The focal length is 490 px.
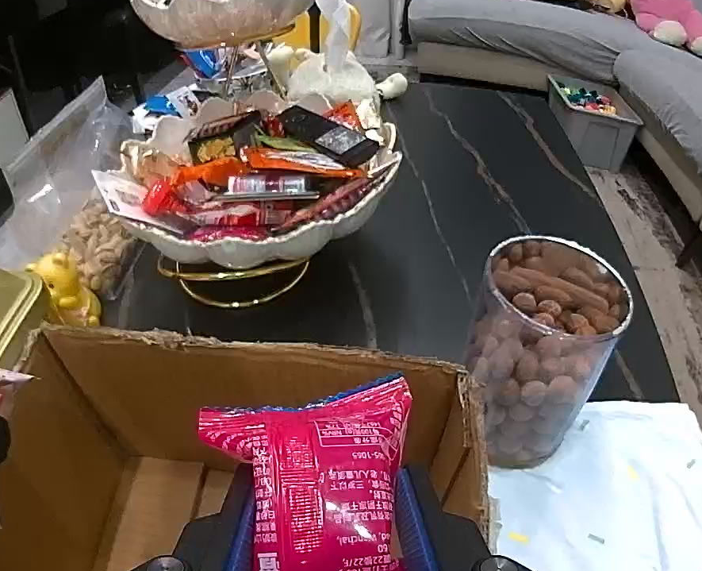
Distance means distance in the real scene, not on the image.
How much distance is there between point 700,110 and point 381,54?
1606mm

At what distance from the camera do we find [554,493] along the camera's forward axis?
315mm

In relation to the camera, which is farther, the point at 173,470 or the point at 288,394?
the point at 173,470

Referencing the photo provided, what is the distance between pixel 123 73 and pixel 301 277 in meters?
1.678

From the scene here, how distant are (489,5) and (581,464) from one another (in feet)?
5.460

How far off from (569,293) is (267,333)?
10.16 inches

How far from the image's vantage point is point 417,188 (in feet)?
1.990

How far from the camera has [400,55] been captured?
2204 millimetres

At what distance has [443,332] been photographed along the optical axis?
1.431ft

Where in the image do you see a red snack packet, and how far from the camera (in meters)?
[324, 490], 0.100 meters

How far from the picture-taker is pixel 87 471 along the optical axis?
0.893 ft

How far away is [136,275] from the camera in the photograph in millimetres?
494

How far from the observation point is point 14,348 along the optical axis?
30.0cm

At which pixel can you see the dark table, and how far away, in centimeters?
(466, 172), 64.0 centimeters

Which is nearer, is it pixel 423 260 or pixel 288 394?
pixel 288 394

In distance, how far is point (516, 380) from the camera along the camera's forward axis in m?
0.289

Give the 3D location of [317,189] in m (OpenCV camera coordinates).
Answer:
(-0.027, -0.080, 0.400)

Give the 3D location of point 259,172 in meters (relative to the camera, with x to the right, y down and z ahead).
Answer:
(-0.075, -0.095, 0.396)

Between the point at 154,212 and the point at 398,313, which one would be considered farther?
the point at 398,313
